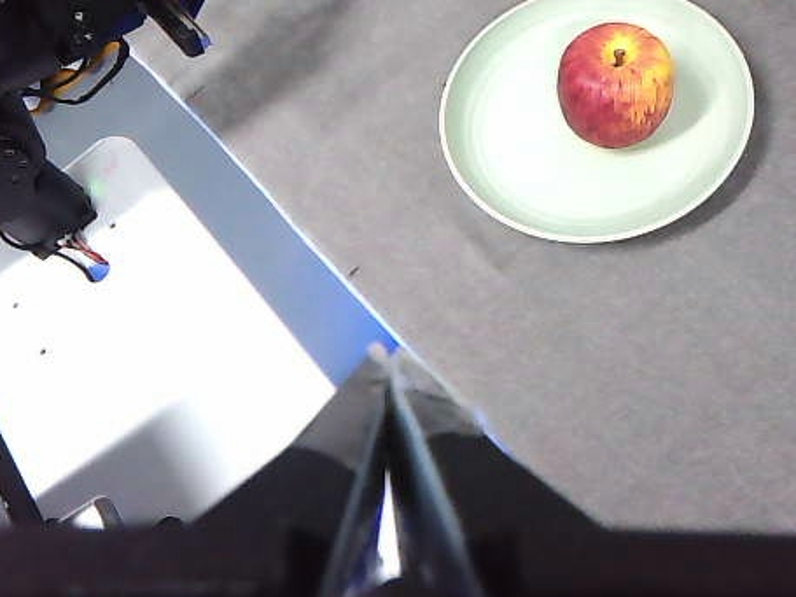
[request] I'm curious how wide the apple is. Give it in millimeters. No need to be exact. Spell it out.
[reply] sixty-nine millimetres
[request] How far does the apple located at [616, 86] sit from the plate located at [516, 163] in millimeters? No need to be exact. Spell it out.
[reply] ninety-five millimetres
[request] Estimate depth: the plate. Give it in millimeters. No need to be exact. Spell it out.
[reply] five hundred forty millimetres
